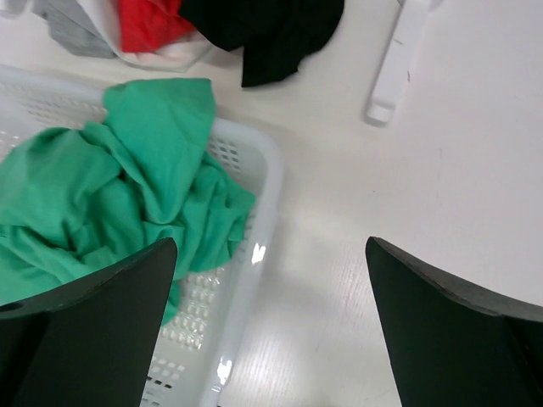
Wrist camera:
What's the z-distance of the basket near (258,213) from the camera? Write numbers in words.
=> Two hundred sixty-seven millimetres.
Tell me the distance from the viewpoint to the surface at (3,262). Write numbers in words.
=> Two hundred fifty-five millimetres.
